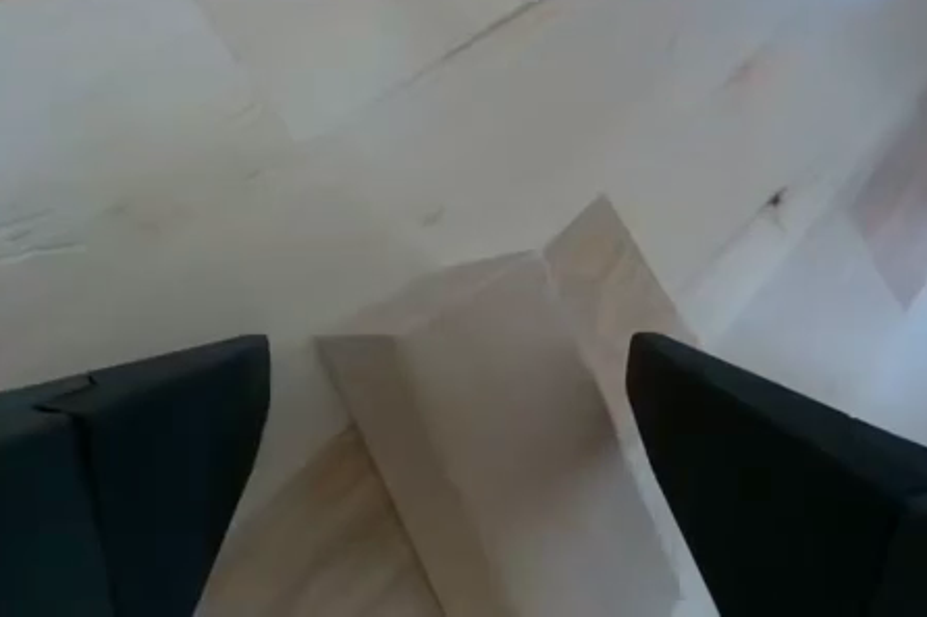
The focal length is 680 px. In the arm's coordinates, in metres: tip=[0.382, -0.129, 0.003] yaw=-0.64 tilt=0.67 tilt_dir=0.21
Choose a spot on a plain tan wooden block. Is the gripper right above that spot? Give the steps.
Plain tan wooden block: pixel (508, 431)
Going straight down, the gripper lands at: (440, 366)
Offset right in the picture ≈ 0.005 m
Offset up in the picture ≈ -0.010 m
Picture right, in the arm's axes = (cos(yaw), sin(yaw)) = (cos(-0.64), sin(-0.64)) = (0.802, -0.597)
Picture up, in the arm's axes = (-sin(yaw), cos(yaw)) = (0.597, 0.802)
Move = offset right · picture right + offset up · picture up = 0.005 · (0.802, -0.597) + (-0.010) · (0.597, 0.802) = (-0.002, -0.011) m
New position = tip + move = (0.382, -0.129) + (-0.002, -0.011) = (0.380, -0.140) m
Length of the move = √((-0.002)² + (-0.011)²) = 0.011 m
Lined up (within 0.02 m)? 0.011 < 0.02, so yes
